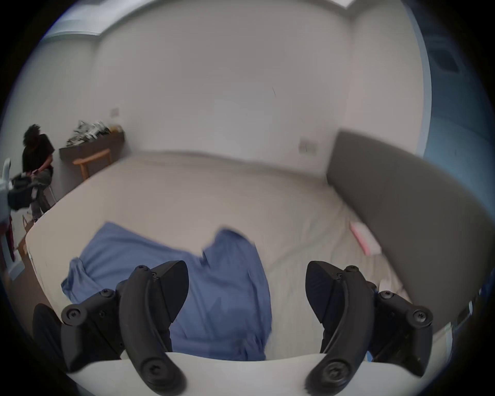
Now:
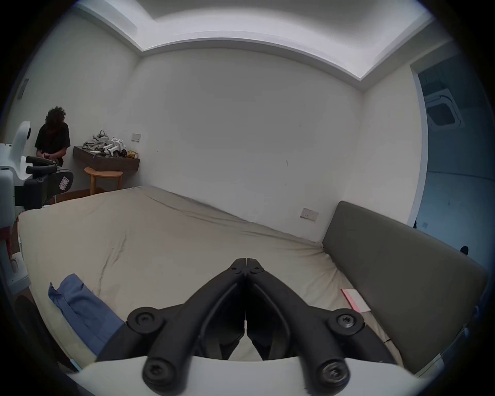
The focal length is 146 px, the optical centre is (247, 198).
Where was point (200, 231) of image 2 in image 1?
[192, 179]
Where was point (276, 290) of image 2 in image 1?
on the gripper
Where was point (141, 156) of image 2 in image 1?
[124, 127]
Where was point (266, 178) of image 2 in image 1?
[255, 113]
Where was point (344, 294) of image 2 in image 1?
[352, 232]
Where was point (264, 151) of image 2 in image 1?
[248, 86]
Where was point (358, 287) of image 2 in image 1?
[368, 222]
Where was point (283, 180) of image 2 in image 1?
[274, 112]
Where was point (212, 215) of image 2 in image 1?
[205, 162]
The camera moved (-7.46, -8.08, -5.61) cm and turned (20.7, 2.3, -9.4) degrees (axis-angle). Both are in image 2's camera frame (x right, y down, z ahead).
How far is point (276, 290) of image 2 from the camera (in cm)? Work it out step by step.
Match in image 1: it moves with the camera, so can't triangulate
Depth ≈ 6.7 cm
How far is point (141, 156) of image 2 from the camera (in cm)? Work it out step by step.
Match in image 1: (124, 127)
Lens distortion: too large to triangulate
Depth ≈ 142.3 cm
